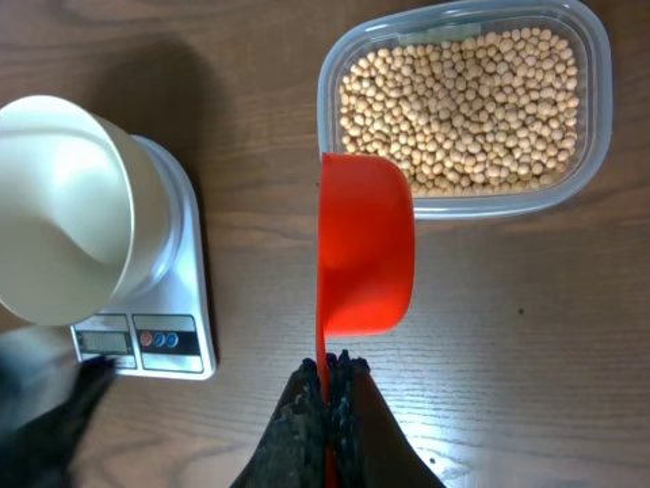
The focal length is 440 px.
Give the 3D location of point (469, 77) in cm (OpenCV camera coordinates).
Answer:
(8.7, -10.0, 26.5)

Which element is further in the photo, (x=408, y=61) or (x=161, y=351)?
(x=161, y=351)

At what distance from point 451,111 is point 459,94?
1.1 cm

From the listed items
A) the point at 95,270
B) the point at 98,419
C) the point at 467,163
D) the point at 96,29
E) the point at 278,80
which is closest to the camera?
the point at 467,163

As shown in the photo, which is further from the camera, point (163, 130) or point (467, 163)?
point (163, 130)

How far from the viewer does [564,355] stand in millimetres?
310

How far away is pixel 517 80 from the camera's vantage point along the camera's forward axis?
0.841 feet

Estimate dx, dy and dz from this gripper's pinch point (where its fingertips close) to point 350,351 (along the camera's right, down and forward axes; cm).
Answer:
(2.2, 5.3, 26.3)

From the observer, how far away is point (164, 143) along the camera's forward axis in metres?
0.395

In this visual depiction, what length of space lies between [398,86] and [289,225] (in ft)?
0.469

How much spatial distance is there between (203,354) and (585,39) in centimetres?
35.2

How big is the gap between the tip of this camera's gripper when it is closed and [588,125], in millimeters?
222

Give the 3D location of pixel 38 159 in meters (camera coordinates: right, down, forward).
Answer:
(-0.241, -0.071, 0.363)

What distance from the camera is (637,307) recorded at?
294 mm

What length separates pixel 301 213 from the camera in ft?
1.181

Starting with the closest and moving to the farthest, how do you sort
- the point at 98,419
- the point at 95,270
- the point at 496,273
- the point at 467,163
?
1. the point at 467,163
2. the point at 496,273
3. the point at 95,270
4. the point at 98,419

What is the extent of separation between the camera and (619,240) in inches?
11.59

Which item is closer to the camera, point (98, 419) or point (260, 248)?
point (260, 248)

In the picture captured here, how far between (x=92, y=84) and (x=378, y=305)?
42.4 cm

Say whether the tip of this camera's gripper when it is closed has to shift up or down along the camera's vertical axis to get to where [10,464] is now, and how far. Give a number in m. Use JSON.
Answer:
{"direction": "down", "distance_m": 0.101}

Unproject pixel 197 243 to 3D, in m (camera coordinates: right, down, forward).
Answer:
(-0.109, -0.001, 0.374)

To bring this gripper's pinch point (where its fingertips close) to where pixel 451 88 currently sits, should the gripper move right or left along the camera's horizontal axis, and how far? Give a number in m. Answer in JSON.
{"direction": "right", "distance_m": 0.079}

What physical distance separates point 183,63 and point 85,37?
116 mm

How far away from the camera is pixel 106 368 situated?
35.2 centimetres

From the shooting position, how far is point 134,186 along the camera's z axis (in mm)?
290

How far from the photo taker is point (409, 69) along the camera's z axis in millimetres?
274

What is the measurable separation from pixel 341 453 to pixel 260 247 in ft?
1.035
